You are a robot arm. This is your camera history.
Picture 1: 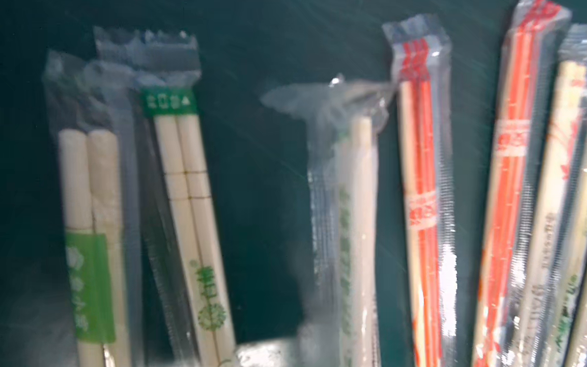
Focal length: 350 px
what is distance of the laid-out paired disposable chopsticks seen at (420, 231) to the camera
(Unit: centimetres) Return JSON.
{"estimate_cm": 11.7}
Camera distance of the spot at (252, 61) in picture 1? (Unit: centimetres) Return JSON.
{"estimate_cm": 10.0}
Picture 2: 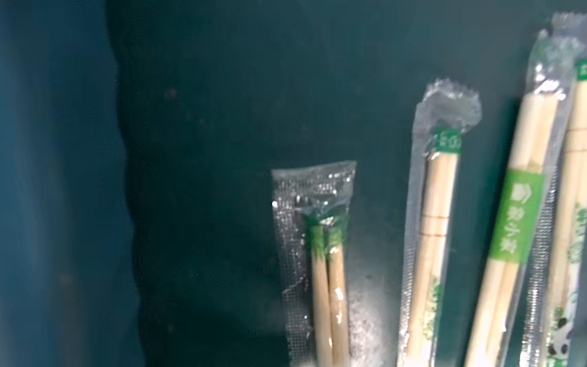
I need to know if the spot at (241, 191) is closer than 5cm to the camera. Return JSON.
{"estimate": false}
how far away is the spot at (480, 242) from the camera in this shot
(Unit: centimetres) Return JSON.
{"estimate_cm": 10.4}
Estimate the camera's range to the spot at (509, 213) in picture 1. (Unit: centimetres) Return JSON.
{"estimate_cm": 12.4}
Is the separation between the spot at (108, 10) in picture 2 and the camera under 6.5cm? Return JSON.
{"estimate": false}
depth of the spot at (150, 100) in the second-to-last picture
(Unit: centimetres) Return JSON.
{"estimate_cm": 9.5}
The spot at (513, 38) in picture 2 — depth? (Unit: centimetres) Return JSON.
{"estimate_cm": 9.4}
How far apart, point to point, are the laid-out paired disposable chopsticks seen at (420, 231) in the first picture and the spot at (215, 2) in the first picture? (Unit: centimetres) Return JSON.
{"estimate_cm": 8.7}
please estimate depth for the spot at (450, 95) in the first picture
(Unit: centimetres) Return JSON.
{"estimate_cm": 11.4}
